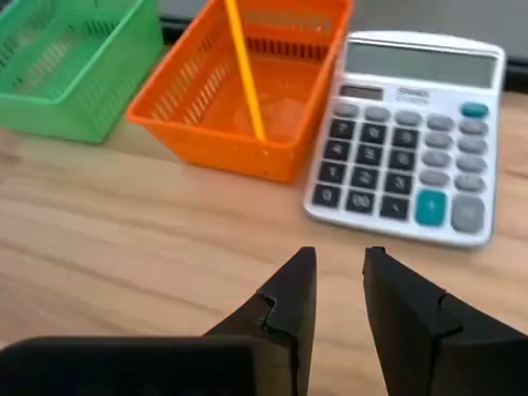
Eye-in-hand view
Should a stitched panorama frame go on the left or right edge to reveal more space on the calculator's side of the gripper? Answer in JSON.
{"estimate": "right"}
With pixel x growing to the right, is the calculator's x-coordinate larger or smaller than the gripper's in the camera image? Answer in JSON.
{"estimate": "larger"}
